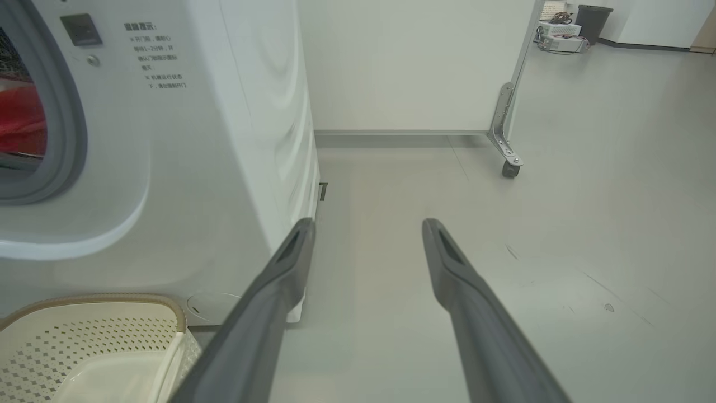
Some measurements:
> What distance is the spot at pixel x=322, y=138 from the camera at?
Somewhere near 97.8 cm.
> Check whether the distance from the camera to the spot at pixel x=403, y=33 is below 100 cm. True or false?
True.
> Estimate how far the spot at pixel x=540, y=237 lies from the spot at pixel x=139, y=38 in the physical scene.
It's about 74.7 cm.
> The spot at pixel x=187, y=60 is how far from the camera?
The spot at pixel x=187, y=60 sits about 18.6 cm away.
> From this vantage point, how far off is the spot at pixel x=329, y=290?
Maybe 52.6 cm.
> What depth would a depth sensor at the camera report for the spot at pixel x=540, y=237?
Close to 62.5 cm.
> Give me the direct distance from the spot at pixel x=322, y=138 to the spot at pixel x=329, y=290.
Around 60.1 cm.
> Under 30 cm from the camera, the spot at pixel x=139, y=38? True or false?
True.
